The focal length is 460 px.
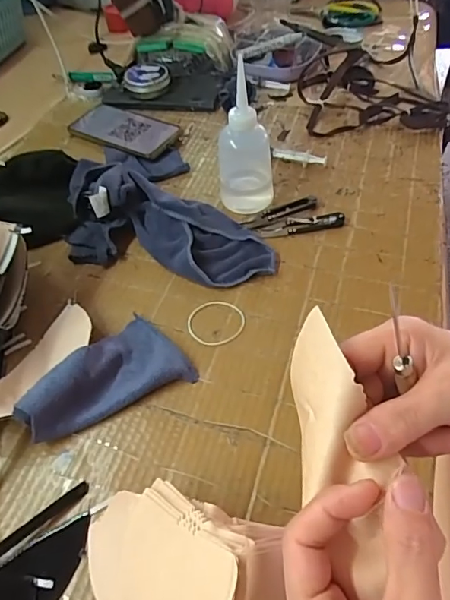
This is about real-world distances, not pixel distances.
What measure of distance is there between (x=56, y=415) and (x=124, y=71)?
588 mm

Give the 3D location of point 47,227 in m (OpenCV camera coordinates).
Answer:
(-0.206, -0.085, 0.560)

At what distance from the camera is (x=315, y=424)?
0.22 meters

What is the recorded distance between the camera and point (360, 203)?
0.56 meters

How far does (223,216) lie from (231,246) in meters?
0.05

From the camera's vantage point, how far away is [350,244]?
0.52 metres

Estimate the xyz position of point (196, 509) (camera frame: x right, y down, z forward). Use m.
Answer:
(-0.016, 0.130, 0.286)

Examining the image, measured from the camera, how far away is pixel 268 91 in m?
0.74

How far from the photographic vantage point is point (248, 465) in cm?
37.6

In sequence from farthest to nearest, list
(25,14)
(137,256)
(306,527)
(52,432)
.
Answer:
(25,14) > (137,256) > (52,432) > (306,527)

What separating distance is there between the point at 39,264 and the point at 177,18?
49.3 cm

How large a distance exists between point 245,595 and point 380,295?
32.3 centimetres

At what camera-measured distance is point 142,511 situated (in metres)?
0.31

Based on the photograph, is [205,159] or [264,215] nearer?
[264,215]

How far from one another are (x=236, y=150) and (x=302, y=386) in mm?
350

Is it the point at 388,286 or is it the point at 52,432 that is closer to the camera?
the point at 52,432

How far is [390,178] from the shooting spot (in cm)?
58.1

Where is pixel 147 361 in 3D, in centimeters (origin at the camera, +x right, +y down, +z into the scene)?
(-7.2, 5.9, 44.4)

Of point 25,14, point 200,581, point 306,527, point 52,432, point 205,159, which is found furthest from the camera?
point 25,14

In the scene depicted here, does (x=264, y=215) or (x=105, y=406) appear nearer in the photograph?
(x=105, y=406)

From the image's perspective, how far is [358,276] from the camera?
0.49m

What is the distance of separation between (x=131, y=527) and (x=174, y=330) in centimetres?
20.2

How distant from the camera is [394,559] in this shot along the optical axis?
7.03 inches
